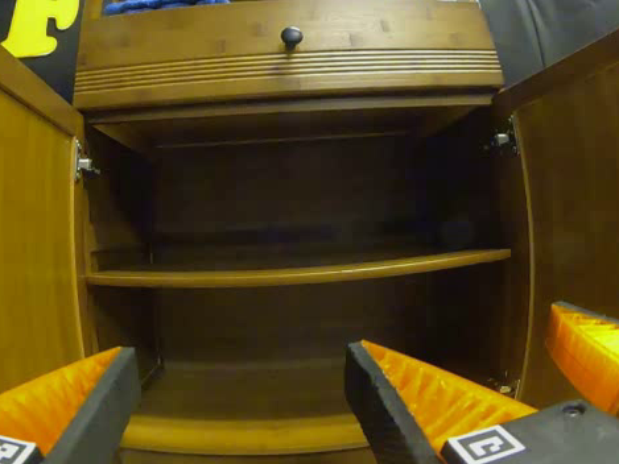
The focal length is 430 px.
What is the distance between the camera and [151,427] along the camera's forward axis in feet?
1.910

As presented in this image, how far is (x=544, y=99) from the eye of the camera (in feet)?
1.303

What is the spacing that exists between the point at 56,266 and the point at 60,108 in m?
0.202

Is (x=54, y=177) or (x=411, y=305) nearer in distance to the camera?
(x=54, y=177)

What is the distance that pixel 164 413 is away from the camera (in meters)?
0.648

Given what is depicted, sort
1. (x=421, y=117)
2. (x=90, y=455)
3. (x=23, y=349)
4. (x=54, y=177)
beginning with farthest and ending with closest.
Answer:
(x=421, y=117), (x=54, y=177), (x=23, y=349), (x=90, y=455)

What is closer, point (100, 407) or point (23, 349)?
point (100, 407)

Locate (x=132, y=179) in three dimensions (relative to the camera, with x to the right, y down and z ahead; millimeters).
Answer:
(-323, -102, 718)

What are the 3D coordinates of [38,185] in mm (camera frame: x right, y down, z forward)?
(-262, -42, 349)

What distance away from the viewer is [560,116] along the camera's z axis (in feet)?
1.248

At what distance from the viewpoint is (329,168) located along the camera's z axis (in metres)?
0.903

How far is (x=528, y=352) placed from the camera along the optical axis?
46.5 centimetres

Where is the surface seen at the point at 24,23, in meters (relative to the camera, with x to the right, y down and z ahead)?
(-0.752, -0.610, 0.800)

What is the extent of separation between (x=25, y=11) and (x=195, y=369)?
115.2 cm

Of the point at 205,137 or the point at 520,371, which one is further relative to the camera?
the point at 205,137

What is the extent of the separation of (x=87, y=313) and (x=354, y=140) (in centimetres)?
65.7

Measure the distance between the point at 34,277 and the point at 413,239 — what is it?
75.2 cm

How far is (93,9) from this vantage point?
468mm

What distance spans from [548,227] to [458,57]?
0.896ft

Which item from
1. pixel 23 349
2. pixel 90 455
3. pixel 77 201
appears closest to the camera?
pixel 90 455

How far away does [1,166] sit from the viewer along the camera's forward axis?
270mm

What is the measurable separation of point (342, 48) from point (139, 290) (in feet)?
2.009

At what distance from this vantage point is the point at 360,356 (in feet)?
0.482
